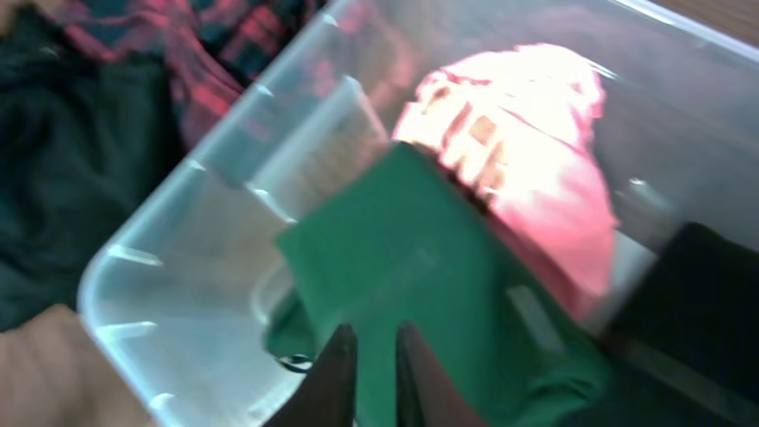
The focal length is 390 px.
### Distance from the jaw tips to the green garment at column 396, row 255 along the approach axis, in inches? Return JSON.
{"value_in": 4.4}

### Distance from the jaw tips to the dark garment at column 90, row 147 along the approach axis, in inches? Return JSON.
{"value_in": 8.7}

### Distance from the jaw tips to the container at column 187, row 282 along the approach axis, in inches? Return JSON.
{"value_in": 4.3}

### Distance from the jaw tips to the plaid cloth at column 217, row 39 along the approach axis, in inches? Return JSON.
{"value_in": 10.2}

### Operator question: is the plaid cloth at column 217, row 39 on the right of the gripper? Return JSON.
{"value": false}

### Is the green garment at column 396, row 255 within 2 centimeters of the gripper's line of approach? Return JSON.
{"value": false}

